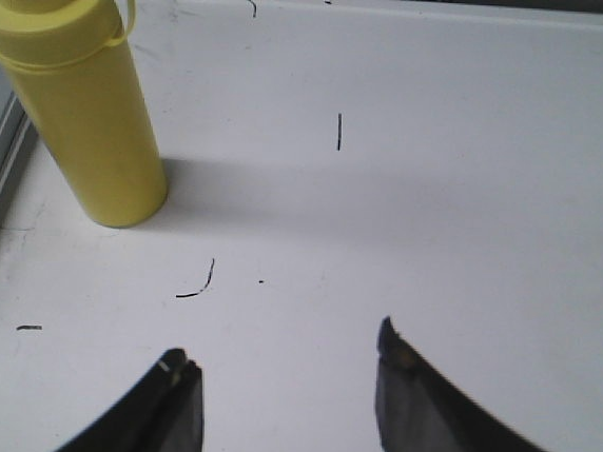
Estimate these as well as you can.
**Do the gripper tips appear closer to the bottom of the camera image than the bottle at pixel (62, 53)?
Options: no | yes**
yes

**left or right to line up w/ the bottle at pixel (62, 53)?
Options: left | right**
left

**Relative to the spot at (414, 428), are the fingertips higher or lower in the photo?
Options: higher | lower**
higher

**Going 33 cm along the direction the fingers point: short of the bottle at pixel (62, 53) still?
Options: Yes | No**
No

